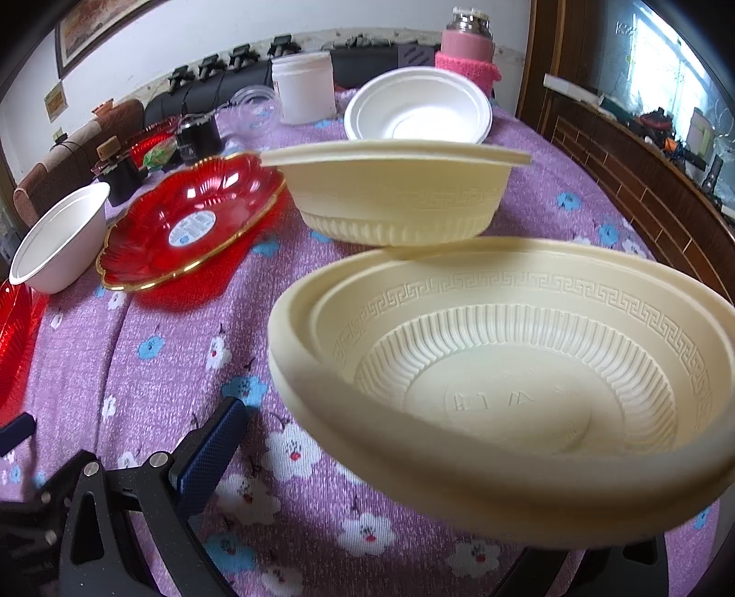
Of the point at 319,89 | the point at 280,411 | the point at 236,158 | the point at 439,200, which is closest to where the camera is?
the point at 439,200

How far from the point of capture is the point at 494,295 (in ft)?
0.401

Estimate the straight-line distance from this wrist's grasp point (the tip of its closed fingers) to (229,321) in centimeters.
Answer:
7.8

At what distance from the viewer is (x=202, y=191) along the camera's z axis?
0.201m

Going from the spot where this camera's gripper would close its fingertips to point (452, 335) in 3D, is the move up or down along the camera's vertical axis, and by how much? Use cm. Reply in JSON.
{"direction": "up", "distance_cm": 2.8}

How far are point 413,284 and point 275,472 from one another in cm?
9.6

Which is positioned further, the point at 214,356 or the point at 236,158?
the point at 236,158

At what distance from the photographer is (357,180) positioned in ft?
0.292

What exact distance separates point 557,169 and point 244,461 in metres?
0.369

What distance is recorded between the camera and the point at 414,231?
102 mm

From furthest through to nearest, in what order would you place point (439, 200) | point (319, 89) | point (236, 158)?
point (319, 89), point (236, 158), point (439, 200)

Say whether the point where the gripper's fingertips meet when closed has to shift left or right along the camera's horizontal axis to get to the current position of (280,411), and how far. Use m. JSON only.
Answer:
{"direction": "left", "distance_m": 0.036}

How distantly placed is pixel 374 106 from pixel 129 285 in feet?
0.831

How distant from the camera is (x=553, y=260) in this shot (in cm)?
11.0

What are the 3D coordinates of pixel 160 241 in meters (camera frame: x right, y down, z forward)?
(-0.162, -0.060, 0.178)

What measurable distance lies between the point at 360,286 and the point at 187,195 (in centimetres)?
20.3

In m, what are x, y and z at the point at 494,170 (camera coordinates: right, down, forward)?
(0.046, -0.051, 0.081)

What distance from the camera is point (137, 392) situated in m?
0.112

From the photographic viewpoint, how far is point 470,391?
4.37 inches

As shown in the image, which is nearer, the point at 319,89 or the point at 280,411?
the point at 280,411

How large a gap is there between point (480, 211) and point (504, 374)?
0.233 ft

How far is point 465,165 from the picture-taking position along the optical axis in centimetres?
7.8

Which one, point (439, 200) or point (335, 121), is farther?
point (335, 121)

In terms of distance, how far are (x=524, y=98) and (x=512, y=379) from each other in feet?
5.081

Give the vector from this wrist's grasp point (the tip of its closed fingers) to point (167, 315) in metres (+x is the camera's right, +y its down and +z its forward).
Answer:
(-0.118, -0.037, 0.011)

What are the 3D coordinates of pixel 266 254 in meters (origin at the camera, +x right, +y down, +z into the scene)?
(-0.058, -0.037, 0.159)

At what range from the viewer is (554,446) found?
0.087m
